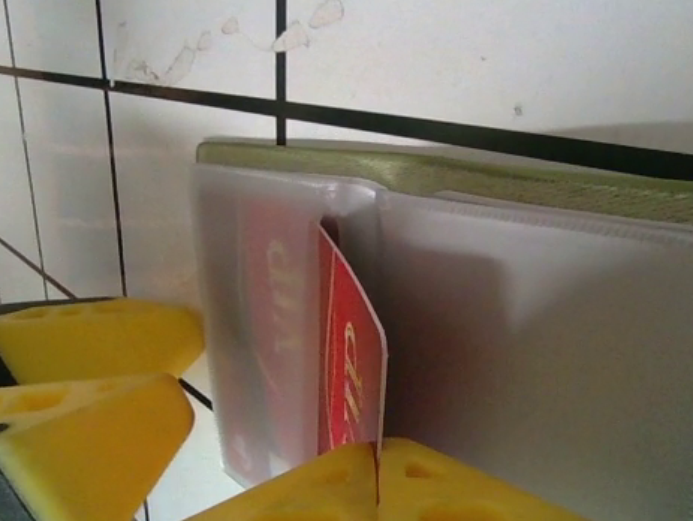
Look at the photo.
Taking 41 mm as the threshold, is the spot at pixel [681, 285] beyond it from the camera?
Yep.
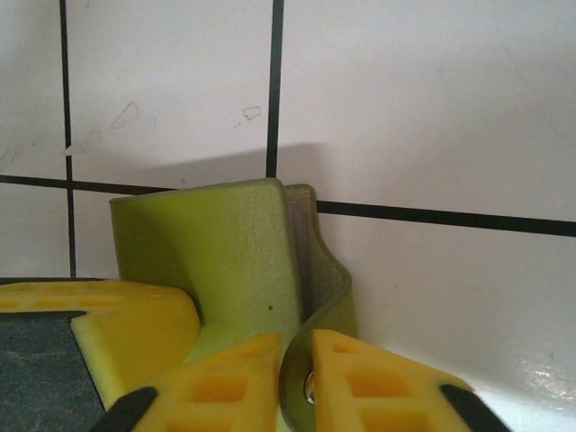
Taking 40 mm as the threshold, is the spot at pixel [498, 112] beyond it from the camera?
Yep.
